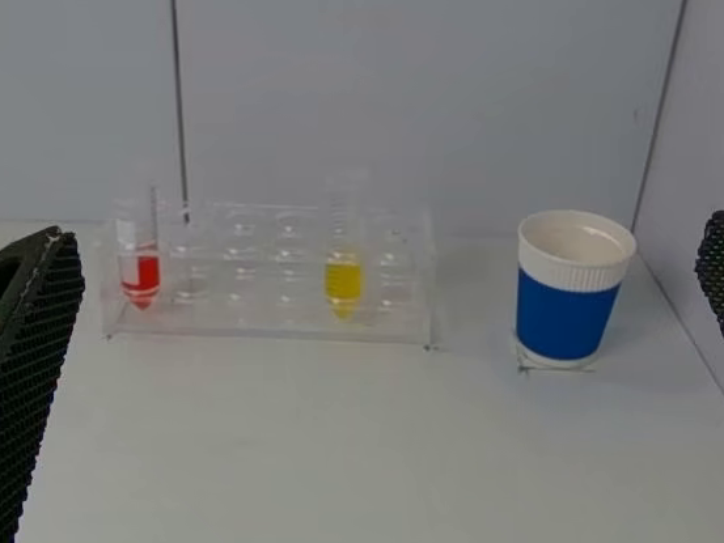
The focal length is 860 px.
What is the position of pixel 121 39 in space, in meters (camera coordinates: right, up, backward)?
(-0.194, 0.186, -0.677)

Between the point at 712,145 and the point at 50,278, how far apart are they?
59.4 cm

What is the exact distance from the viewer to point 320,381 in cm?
57.6

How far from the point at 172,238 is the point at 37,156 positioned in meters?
0.140

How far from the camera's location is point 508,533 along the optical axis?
0.470 metres

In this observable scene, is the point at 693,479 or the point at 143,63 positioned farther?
the point at 143,63

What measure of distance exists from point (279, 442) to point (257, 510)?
0.190 ft

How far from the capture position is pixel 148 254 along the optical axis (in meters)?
0.589

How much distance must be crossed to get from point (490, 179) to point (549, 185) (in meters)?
0.051

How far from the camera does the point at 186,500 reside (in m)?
0.476

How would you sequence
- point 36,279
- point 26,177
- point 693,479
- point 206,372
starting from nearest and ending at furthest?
point 36,279
point 693,479
point 206,372
point 26,177

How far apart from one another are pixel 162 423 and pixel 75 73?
1.061 ft

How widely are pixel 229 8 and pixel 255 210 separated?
17.6 cm

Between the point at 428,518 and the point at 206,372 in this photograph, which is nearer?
the point at 428,518

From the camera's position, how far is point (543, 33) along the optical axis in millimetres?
678

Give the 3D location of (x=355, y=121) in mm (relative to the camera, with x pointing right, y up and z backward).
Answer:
(-7, 125, -714)

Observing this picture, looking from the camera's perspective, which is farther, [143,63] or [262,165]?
[262,165]

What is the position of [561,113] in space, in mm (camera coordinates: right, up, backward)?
(163, 130, -712)

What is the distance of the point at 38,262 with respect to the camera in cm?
10.9

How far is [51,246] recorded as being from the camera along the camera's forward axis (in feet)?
0.369

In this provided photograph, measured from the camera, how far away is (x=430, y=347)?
61.5 centimetres

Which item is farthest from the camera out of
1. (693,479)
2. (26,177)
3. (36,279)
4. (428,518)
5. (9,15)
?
(26,177)

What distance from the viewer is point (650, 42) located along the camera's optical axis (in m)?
0.683
